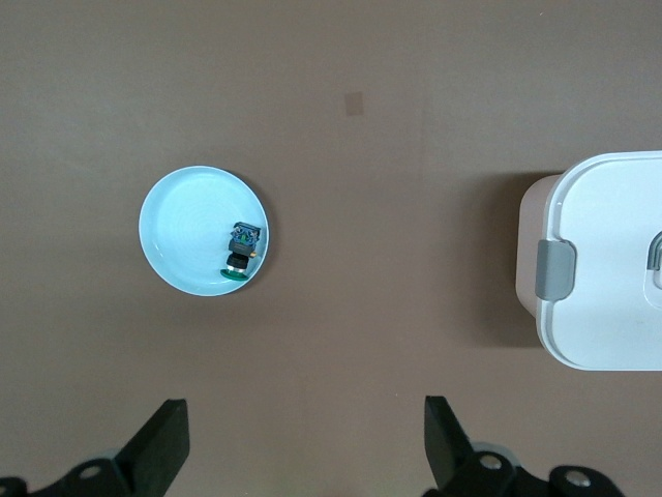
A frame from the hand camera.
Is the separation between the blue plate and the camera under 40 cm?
no
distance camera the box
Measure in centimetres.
40.4 cm
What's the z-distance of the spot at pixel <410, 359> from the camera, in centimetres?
60.8 cm
